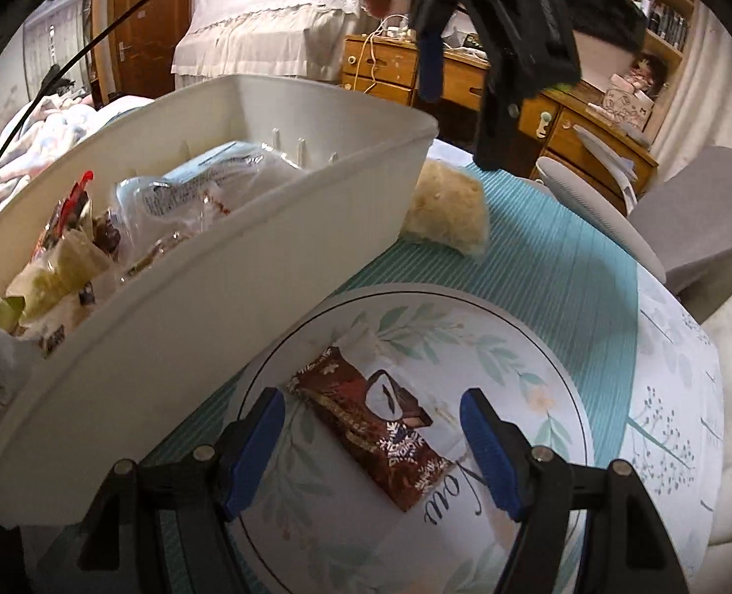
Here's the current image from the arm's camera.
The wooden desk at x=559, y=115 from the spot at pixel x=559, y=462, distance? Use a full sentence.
The Euclidean distance from the wooden desk at x=559, y=115 to the spot at pixel x=559, y=462 measures 38.4 in.
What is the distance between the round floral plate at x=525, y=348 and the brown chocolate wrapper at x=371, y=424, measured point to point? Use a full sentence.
Measured point to point, the round floral plate at x=525, y=348 and the brown chocolate wrapper at x=371, y=424 are 4.3 in apart.
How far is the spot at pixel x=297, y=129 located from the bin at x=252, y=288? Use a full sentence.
The distance from the spot at pixel x=297, y=129 to the bin at x=252, y=288 is 7.0 in.
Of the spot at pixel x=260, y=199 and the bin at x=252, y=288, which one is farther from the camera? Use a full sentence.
Between the bin at x=252, y=288 and the spot at pixel x=260, y=199, the object deeper in the scene is the bin at x=252, y=288.
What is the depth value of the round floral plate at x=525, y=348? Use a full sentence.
By my estimate, the round floral plate at x=525, y=348 is 6.6 in from the camera.
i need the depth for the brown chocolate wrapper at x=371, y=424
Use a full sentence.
In this image, the depth of the brown chocolate wrapper at x=371, y=424 is roughly 4.8 in.
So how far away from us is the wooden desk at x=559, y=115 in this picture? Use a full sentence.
The wooden desk at x=559, y=115 sits 25.3 in from the camera.
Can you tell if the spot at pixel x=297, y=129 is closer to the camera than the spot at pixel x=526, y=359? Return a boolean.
false
